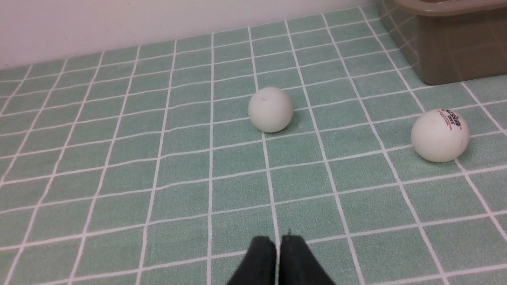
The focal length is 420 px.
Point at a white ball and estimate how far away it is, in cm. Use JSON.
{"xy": [441, 128], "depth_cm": 30.6}
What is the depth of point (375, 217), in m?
0.29
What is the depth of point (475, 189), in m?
0.30
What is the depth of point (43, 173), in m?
0.39
